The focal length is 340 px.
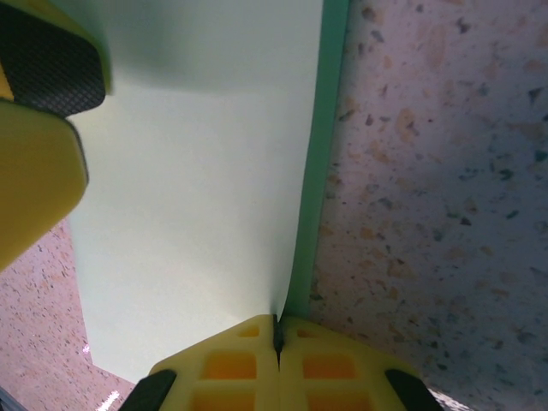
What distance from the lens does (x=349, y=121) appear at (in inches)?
2.53

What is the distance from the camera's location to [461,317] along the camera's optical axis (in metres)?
0.067

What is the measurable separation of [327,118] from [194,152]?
3.5 centimetres

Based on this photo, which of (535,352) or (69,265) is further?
(69,265)

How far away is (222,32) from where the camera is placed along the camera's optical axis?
0.068 m

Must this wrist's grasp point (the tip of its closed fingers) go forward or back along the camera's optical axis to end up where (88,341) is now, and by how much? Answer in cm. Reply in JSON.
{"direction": "forward", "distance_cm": 7.2}

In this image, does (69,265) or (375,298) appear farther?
(69,265)

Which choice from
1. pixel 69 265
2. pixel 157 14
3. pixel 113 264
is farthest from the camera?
pixel 69 265

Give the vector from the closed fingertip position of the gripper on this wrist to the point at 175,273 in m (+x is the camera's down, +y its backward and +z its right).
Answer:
(-0.014, -0.012, -0.033)

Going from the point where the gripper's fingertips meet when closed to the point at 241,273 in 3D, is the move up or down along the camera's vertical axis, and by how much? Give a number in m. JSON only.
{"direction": "up", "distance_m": 0.017}

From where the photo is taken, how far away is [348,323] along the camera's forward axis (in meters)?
0.082

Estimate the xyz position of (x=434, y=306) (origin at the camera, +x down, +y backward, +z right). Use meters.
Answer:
(0.020, -0.069, 0.033)

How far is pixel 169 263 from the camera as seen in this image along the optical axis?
0.343 ft

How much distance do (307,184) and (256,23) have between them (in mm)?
33

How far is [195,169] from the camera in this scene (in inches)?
3.35

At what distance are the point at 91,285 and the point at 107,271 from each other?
0.065ft

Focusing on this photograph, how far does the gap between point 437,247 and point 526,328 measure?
21 millimetres

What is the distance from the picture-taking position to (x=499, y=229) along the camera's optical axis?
0.058 meters

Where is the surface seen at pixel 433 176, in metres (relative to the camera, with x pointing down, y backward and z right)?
(-0.006, -0.060, 0.029)

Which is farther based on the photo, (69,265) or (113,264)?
(69,265)

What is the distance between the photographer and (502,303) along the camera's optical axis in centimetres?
6.2

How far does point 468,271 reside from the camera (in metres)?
0.063

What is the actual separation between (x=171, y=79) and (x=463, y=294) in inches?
3.10

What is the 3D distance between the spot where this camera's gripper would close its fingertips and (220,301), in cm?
2.0

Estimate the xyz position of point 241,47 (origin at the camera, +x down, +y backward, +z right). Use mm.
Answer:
(-33, -67, -7)

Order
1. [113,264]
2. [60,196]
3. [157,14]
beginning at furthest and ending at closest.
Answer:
1. [113,264]
2. [157,14]
3. [60,196]

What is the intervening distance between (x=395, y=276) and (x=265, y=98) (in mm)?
46
